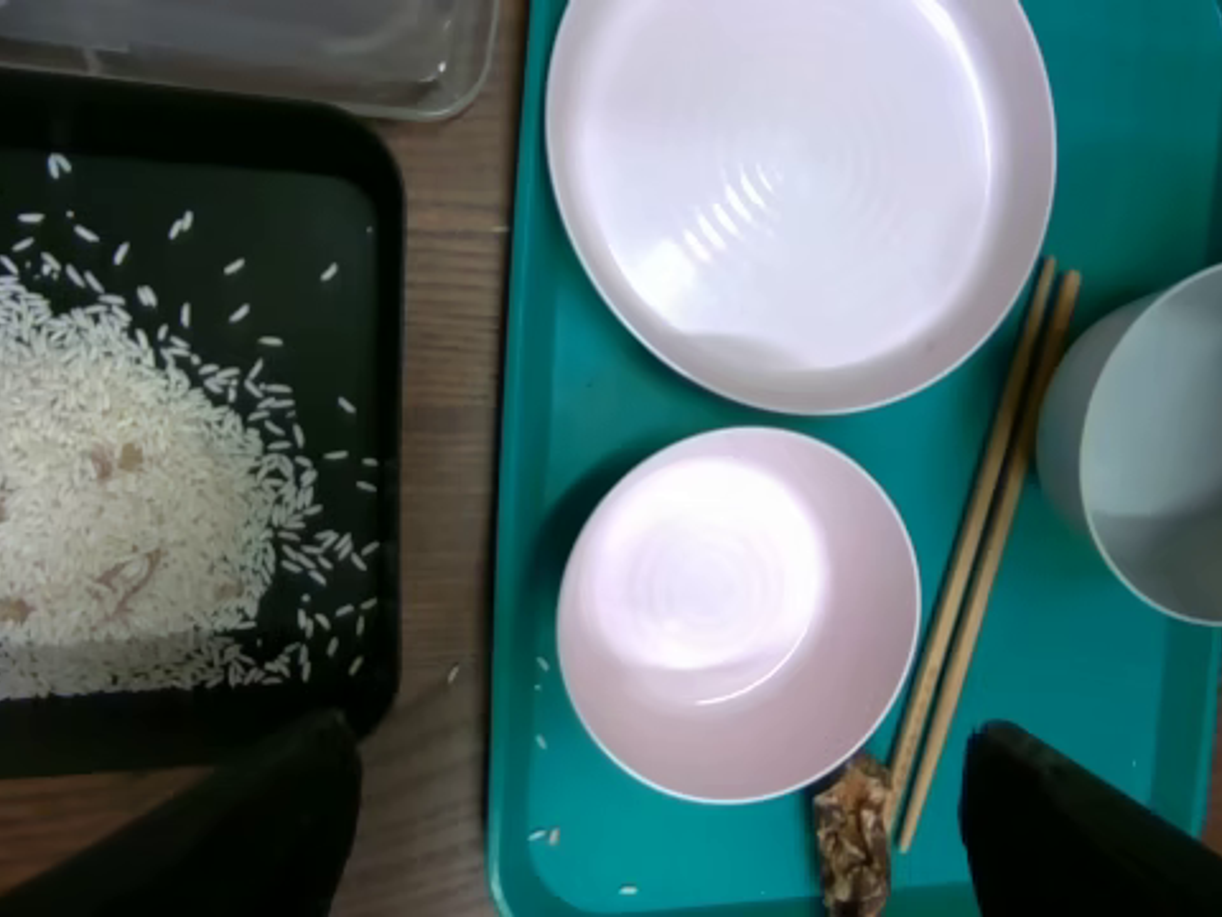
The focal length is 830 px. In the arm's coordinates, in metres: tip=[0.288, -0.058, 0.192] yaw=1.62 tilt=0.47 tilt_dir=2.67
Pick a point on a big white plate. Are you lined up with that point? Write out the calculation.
Big white plate: pixel (800, 141)
Going straight down, the gripper lands at: (522, 528)
Offset right in the image ≈ 0.097 m
Offset up in the image ≈ 0.137 m
Image right, in the arm's axes = (cos(yaw), sin(yaw)) = (cos(1.62), sin(1.62)) = (-0.049, 0.999)
Image up, in the arm's axes = (-sin(yaw), cos(yaw)) = (-0.999, -0.049)
Move = offset right · image right + offset up · image up = 0.097 · (-0.049, 0.999) + 0.137 · (-0.999, -0.049) = (-0.142, 0.090) m
Target = tip + move = (0.288, -0.058) + (-0.142, 0.090) = (0.146, 0.032) m
Length of the move = √((-0.142)² + 0.090²) = 0.168 m
Lined up (within 0.02 m)? 0.168 ≥ 0.02, so no
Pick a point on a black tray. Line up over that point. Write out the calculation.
Black tray: pixel (281, 169)
Going straight down, the gripper lands at: (522, 528)
Offset right in the image ≈ -0.075 m
Offset up in the image ≈ 0.115 m
Image right, in the arm's axes = (cos(yaw), sin(yaw)) = (cos(1.62), sin(1.62)) = (-0.049, 0.999)
Image up, in the arm's axes = (-sin(yaw), cos(yaw)) = (-0.999, -0.049)
Move = offset right · image right + offset up · image up = -0.075 · (-0.049, 0.999) + 0.115 · (-0.999, -0.049) = (-0.111, -0.081) m
Target = tip + move = (0.288, -0.058) + (-0.111, -0.081) = (0.177, -0.139) m
Length of the move = √((-0.111)² + (-0.081)²) = 0.137 m
Lined up before the move (within 0.02 m)? 0.137 ≥ 0.02, so no
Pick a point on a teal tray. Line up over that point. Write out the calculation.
Teal tray: pixel (1095, 671)
Going straight down, the gripper lands at: (522, 528)
Offset right in the image ≈ 0.241 m
Offset up in the image ≈ -0.067 m
Image right, in the arm's axes = (cos(yaw), sin(yaw)) = (cos(1.62), sin(1.62)) = (-0.049, 0.999)
Image up, in the arm's axes = (-sin(yaw), cos(yaw)) = (-0.999, -0.049)
Move = offset right · image right + offset up · image up = 0.241 · (-0.049, 0.999) + (-0.067) · (-0.999, -0.049) = (0.055, 0.244) m
Target = tip + move = (0.288, -0.058) + (0.055, 0.244) = (0.343, 0.186) m
Length of the move = √(0.055² + 0.244²) = 0.250 m
Lined up before the move (within 0.02 m)? 0.250 ≥ 0.02, so no
